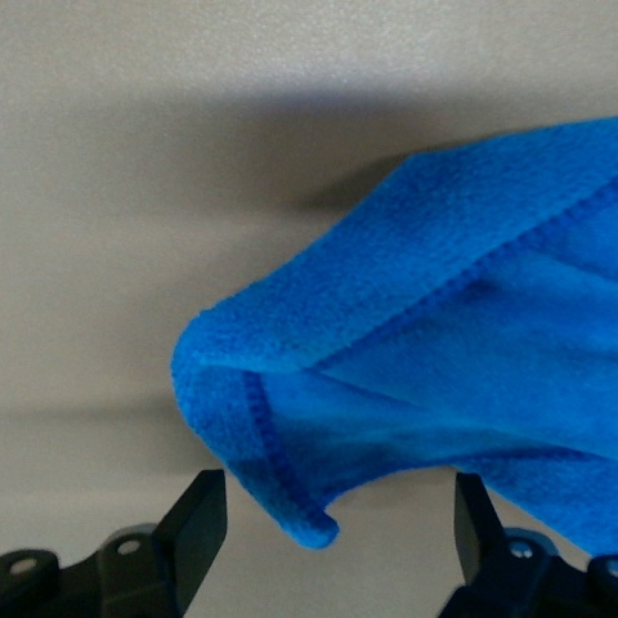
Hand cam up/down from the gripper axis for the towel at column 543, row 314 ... Up.
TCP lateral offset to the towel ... Right: 5.8 cm.
